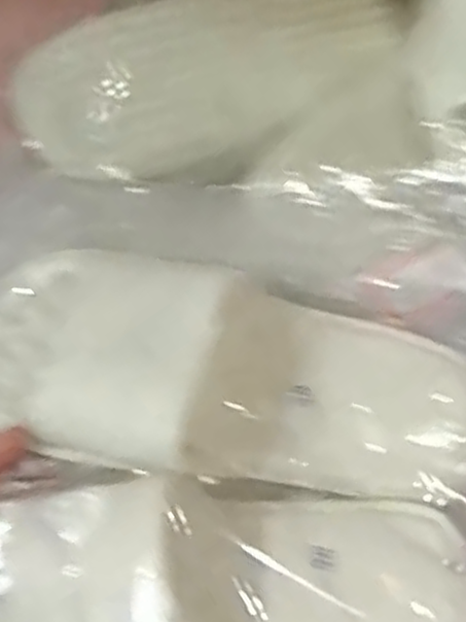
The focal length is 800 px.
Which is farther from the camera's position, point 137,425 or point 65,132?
point 65,132

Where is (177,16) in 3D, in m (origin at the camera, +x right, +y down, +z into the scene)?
(-0.031, -0.160, 0.457)

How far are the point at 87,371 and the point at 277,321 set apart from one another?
0.090 meters

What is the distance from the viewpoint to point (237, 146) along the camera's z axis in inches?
16.33

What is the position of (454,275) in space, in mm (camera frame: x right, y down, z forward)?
(104, -16, 380)

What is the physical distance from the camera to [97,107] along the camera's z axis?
397 millimetres

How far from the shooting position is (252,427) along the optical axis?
14.06 inches

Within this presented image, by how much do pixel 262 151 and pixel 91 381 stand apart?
157 mm

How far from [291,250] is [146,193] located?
0.239ft

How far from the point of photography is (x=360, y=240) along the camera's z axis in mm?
376

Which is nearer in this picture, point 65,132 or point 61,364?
point 61,364

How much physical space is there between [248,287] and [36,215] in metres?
0.104

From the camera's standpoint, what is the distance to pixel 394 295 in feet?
1.254

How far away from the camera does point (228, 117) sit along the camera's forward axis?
0.425m

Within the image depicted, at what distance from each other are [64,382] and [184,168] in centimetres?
12.2

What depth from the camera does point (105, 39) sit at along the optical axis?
43.8 centimetres

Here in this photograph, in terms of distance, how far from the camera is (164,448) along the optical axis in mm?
347

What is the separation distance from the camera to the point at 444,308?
0.382 metres

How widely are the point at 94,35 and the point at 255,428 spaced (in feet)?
0.758

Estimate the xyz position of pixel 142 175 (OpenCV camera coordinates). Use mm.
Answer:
(-43, -63, 384)
